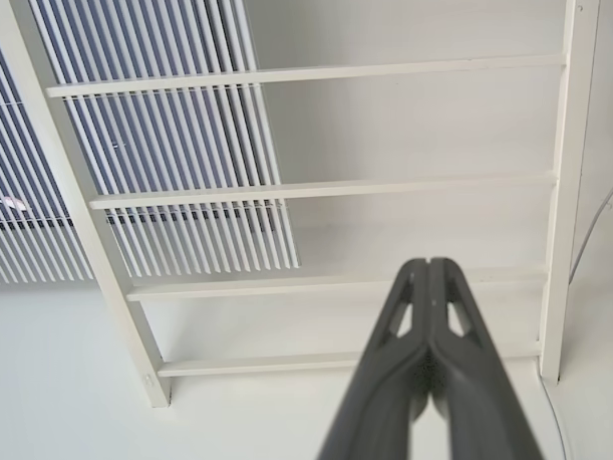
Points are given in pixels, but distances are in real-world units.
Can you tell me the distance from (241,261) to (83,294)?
1.540 feet

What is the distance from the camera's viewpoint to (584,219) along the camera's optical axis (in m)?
0.99

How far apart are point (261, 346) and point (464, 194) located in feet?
1.84

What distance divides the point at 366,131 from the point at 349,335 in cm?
44.7

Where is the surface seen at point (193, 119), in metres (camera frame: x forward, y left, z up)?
(0.915, 0.192, 0.193)

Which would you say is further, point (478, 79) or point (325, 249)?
point (325, 249)

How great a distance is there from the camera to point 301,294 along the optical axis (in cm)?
113.5

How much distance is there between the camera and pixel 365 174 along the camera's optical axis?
43.04 inches

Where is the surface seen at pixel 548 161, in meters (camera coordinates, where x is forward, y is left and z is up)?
(0.992, -0.522, 0.151)

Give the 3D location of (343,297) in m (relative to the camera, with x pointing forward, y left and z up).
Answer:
(1.113, -0.084, -0.153)

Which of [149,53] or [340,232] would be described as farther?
[340,232]

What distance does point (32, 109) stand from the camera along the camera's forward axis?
88.2 centimetres

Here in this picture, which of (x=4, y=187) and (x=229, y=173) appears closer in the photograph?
(x=229, y=173)

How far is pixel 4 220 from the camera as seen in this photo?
1281 millimetres

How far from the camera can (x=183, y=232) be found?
1.08 metres

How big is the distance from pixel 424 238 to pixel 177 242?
53.5 cm

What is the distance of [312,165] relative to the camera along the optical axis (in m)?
1.11

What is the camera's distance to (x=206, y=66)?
86.1 cm

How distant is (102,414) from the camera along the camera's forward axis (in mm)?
1204

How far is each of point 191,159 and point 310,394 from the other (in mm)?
549

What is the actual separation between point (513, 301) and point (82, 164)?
87.7 cm
